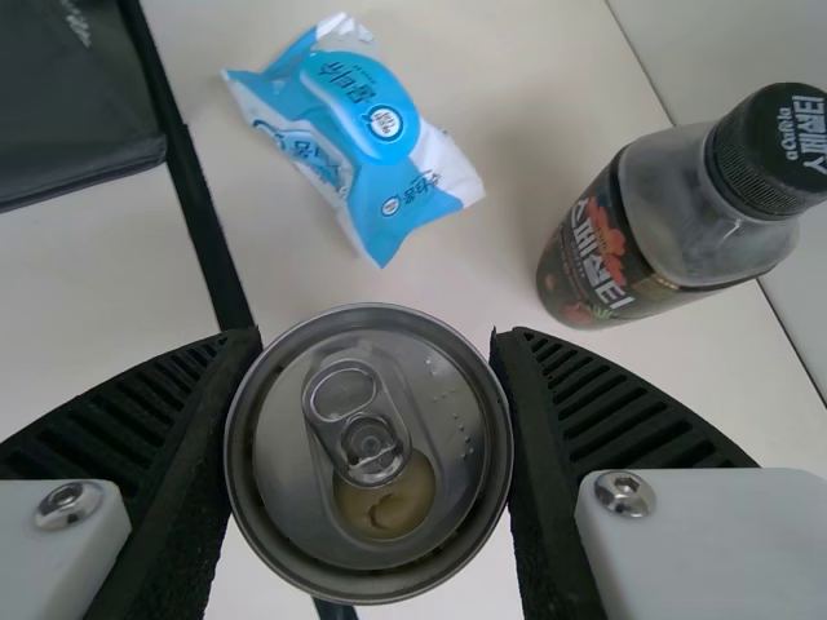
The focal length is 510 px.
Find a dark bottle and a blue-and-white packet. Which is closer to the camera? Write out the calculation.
Dark bottle: pixel (693, 209), depth ≈ 17.5 cm
Blue-and-white packet: pixel (392, 173), depth ≈ 25.8 cm
Depths: 17.5 < 25.8
Closer to the camera: dark bottle
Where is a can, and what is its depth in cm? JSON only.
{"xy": [368, 442], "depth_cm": 9.3}
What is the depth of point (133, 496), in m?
0.072
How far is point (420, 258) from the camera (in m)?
0.304
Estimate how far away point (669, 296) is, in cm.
20.0
